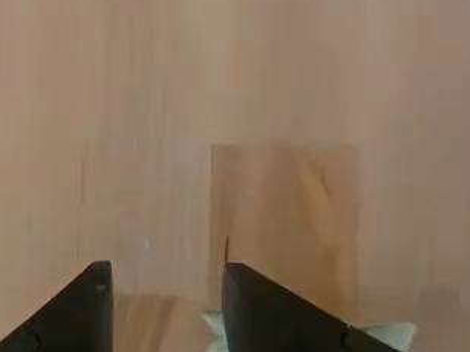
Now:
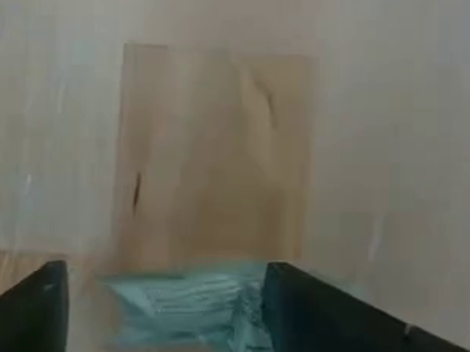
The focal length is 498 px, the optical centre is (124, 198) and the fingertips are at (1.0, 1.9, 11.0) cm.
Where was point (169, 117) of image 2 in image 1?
[246, 195]
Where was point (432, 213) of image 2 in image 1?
[467, 260]
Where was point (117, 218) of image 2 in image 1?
[212, 270]
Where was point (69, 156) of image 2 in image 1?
[176, 226]
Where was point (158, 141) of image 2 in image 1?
[240, 213]
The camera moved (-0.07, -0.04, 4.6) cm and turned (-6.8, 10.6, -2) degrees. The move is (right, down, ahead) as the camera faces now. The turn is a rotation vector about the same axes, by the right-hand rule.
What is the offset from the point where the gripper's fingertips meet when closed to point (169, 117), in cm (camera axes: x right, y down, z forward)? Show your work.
Match in image 1: (246, 195)
Lens distortion: small
With the camera's turn undone = (246, 195) rotated by (6.8, -10.6, 2) degrees = (153, 139)
Disparity in y = 139 - 117 = 22 px
Pixels from centre = 139 - 198 = -59 px
Depth = (focal length × move down - pixels from centre × move ahead) / disparity = (498 × (-0.04) - (-59) × 4.6) / 22 = (-19.92 - (-271.4)) / 22 = 251.48 / 22 = 11.4 cm
Right of the camera = (x - centre x) × depth / focal length = (169 - 124) × 11.4 / 498 = 1.0 cm
Down from the camera = (y - centre y) × depth / focal length = (117 - 198) × 11.4 / 498 = -1.9 cm
Offset = (right, down, depth) - fingertips = (1.0, -1.9, 11.4) - (1.0, 1.9, 11.0) = (0.0, -3.8, 0.4) cm
Between the fingers? no
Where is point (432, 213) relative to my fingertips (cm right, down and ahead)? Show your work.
Match in image 1: (467, 260)
Lens distortion: small
With the camera's turn undone = (467, 260) rotated by (6.8, -10.6, 2) degrees = (342, 206)
Disparity in x = 342 - 432 = -90 px
Pixels from centre = 342 - 124 = 218 px
Depth = (focal length × move right - pixels from centre × move ahead) / disparity = (498 × (-0.07) - 218 × 4.6) / (-90) = (-34.86 - 1002.8) / (-90) = -1037.66 / (-90) = 11.5 cm
Right of the camera = (x - centre x) × depth / focal length = (432 - 124) × 11.5 / 498 = 7.1 cm
Down from the camera = (y - centre y) × depth / focal length = (213 - 198) × 11.5 / 498 = 0.3 cm
Offset = (right, down, depth) - fingertips = (7.1, 0.3, 11.5) - (1.0, 1.9, 11.0) = (6.1, -1.6, 0.5) cm
Between the fingers? no
